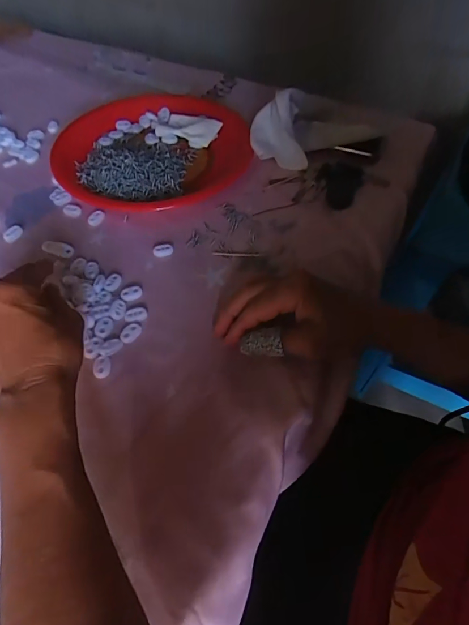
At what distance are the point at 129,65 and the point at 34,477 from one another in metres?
0.74

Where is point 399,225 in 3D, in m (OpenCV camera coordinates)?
(0.201, -0.106, 0.487)

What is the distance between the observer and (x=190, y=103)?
2.001 feet

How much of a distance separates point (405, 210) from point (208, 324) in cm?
30.3

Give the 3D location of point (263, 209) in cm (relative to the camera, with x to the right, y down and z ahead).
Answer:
(3.6, -12.6, 49.6)

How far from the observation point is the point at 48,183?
53.7cm

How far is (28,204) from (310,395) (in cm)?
41.3

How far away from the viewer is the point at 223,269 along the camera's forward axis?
43.5 cm

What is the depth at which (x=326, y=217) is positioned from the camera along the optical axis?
48.4 cm

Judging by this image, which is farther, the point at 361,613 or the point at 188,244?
the point at 188,244

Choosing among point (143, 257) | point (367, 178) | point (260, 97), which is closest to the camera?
point (143, 257)

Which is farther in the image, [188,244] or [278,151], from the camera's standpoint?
[278,151]

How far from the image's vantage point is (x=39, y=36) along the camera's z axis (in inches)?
32.20

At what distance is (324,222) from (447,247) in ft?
0.78

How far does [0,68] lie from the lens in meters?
0.70

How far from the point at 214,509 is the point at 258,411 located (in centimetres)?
8.1

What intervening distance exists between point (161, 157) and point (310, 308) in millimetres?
331

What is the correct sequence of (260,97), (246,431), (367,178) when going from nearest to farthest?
(246,431) < (367,178) < (260,97)

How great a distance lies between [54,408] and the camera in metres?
0.25

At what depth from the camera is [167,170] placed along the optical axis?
1.728 ft

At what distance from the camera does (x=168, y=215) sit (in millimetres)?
473

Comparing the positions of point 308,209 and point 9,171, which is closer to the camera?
point 308,209

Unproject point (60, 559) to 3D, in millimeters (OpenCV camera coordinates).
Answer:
(-86, 123, 193)
